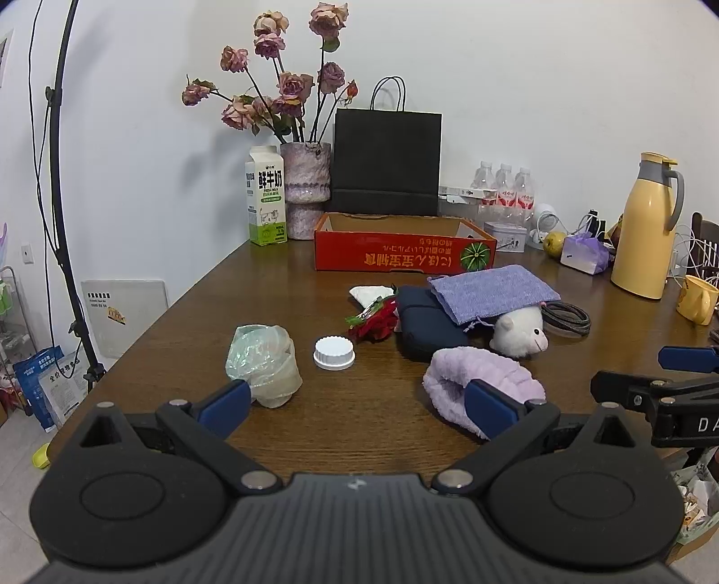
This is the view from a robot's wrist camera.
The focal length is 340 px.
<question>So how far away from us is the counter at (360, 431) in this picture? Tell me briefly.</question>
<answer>The counter at (360, 431) lies at roughly 24.2 cm from the camera.</answer>
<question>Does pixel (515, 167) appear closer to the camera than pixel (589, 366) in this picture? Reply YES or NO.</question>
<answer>NO</answer>
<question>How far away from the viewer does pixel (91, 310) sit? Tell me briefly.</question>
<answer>Pixel (91, 310) is at a depth of 99.6 cm.</answer>
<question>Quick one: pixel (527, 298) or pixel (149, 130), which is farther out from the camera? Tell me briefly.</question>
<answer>In this photo, of pixel (149, 130) and pixel (527, 298), the more distant one is pixel (149, 130).</answer>
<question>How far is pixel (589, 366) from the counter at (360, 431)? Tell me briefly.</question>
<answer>distance from pixel (589, 366) to the counter at (360, 431) is roughly 27.7 cm</answer>
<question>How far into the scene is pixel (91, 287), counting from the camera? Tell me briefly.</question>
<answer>Pixel (91, 287) lies at roughly 96.0 cm from the camera.</answer>
